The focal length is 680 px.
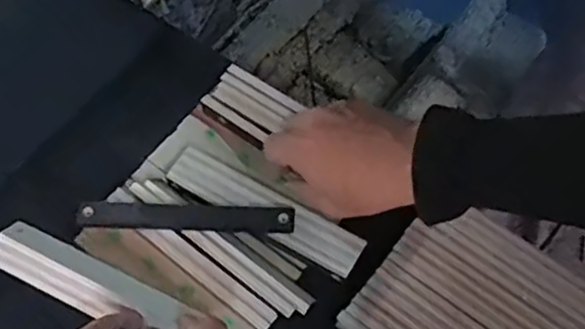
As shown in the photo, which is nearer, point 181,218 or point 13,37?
point 181,218

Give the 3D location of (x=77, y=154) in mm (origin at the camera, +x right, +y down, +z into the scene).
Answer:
(-184, -9, 578)

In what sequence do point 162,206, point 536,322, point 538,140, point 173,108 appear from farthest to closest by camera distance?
1. point 173,108
2. point 162,206
3. point 536,322
4. point 538,140

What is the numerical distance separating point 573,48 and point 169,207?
98.6 cm

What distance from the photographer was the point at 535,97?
135.6 centimetres

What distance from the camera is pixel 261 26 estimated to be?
779 mm

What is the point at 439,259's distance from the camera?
1.725 feet

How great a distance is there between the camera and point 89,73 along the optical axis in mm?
623

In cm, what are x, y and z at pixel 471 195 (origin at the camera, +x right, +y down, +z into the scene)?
(11.2, 1.9, 42.4)

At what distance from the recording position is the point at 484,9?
788mm

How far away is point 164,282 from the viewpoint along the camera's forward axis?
54.3 centimetres

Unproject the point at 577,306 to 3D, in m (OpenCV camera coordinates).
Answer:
(0.213, 0.106, 0.507)

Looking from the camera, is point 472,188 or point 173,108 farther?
point 173,108

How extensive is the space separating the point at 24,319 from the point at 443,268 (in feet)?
1.034

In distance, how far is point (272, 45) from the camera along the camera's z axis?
2.554 ft

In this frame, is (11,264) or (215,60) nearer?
(11,264)

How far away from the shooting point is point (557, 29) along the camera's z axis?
4.144ft

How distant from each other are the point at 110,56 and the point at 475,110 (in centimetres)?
38.5

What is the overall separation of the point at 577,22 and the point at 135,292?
42.50 inches

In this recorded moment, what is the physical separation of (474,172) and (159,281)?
10.46 inches

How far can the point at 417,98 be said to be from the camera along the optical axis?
2.389 feet

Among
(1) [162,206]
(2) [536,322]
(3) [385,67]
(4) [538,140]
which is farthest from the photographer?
(3) [385,67]

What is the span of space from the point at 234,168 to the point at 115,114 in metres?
0.120
